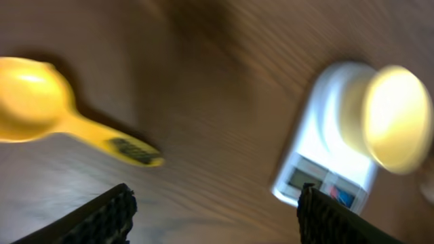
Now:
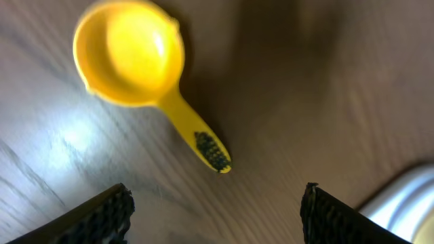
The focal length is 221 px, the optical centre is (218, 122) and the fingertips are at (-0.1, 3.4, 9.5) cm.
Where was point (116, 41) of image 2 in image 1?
[6, 96]
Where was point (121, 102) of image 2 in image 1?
[23, 139]
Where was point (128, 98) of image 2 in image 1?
[31, 135]
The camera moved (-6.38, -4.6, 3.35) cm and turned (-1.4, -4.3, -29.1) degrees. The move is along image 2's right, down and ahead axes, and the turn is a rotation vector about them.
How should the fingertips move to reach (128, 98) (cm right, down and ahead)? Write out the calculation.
Same point in image 1: (31, 135)
Lens distortion: small
Corrected for the turn = (31, 135) rotated by (1.4, 4.3, 29.1) degrees = (74, 46)
Disparity in x = 74 - 128 = -54 px
Pixels from centre = 74 - 218 = -144 px
Depth = (focal length * move right - pixels from centre * move ahead) / disparity = (221 * (-6.38) - (-144) * 3.35) / (-54) = (-1409.98 - (-482.4)) / (-54) = -927.58 / (-54) = 17.2 cm
Right of the camera = (x - centre x) * depth / focal length = (128 - 218) * 17.2 / 221 = -7.0 cm
Down from the camera = (y - centre y) * depth / focal length = (98 - 122) * 17.2 / 221 = -1.9 cm
Offset = (right, down, depth) - fingertips = (-7.0, -1.9, 17.2) - (-0.1, 3.4, 9.5) = (-6.9, -5.3, 7.7) cm
Between the fingers? no
